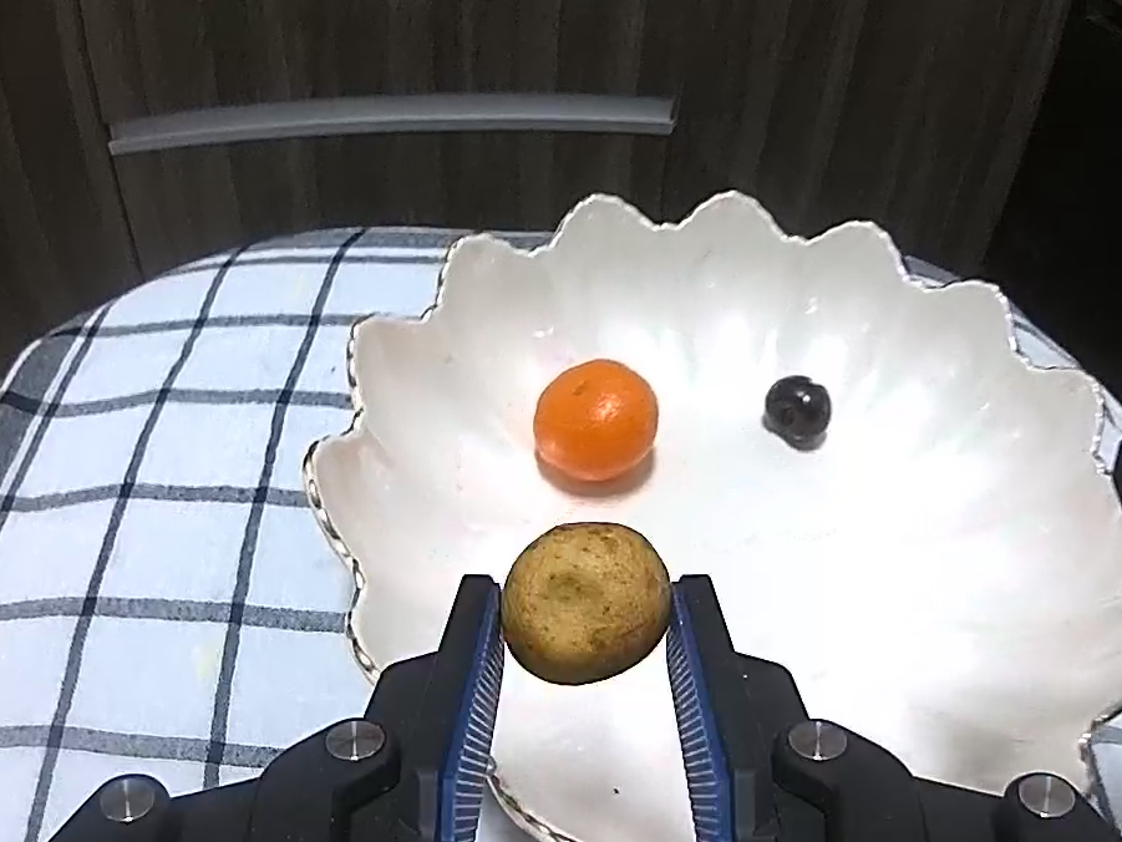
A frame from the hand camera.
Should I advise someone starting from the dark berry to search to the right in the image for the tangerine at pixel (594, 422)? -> no
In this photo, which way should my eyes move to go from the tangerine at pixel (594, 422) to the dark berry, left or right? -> right
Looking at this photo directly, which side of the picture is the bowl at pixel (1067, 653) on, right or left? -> right
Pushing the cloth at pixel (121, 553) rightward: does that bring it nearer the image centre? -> yes
